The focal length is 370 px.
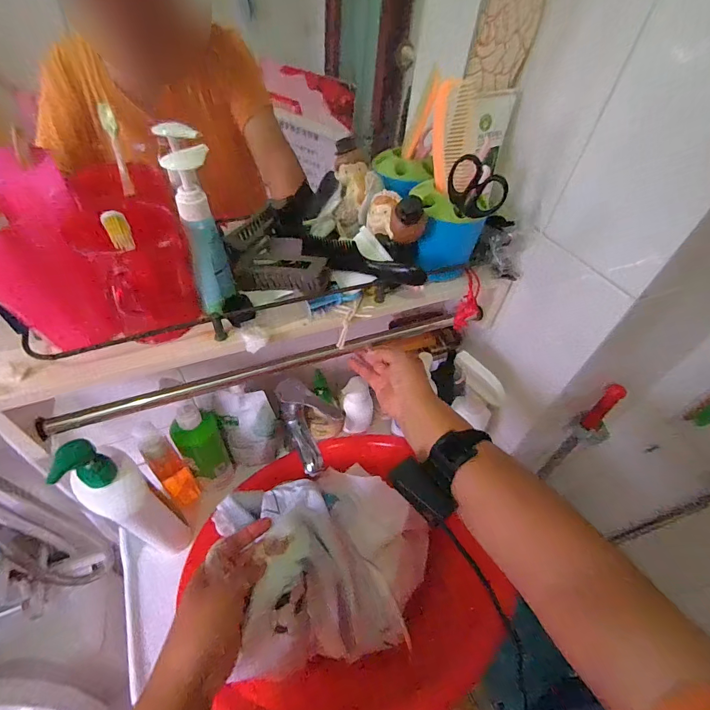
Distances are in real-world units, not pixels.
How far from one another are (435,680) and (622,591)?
277mm

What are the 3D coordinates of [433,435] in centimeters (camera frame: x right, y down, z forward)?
(8.7, 8.9, 41.0)

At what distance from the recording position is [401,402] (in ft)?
1.480

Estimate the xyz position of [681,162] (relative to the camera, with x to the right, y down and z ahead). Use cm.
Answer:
(28.3, -16.7, 32.6)

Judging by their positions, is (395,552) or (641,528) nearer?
(395,552)

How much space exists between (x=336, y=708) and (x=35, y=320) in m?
0.512

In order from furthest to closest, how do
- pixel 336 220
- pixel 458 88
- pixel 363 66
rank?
pixel 363 66 > pixel 336 220 > pixel 458 88

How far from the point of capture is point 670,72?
31.6 cm

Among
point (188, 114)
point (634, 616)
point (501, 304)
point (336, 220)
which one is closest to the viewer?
point (634, 616)

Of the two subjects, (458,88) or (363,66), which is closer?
(458,88)

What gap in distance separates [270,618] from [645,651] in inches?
12.02

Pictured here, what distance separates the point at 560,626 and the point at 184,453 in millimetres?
486

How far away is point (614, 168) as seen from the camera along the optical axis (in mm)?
375

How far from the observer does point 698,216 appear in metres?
0.324

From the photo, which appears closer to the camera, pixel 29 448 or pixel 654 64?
pixel 654 64

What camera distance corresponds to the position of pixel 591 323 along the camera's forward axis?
0.443 m

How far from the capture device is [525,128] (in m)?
0.444

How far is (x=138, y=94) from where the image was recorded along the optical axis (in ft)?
2.288

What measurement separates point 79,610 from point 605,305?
98.8cm

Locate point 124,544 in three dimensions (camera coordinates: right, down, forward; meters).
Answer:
(-0.343, 0.282, 0.552)

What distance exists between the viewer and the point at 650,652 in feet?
0.807

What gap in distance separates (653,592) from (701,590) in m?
0.644

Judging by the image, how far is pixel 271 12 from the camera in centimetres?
134.1
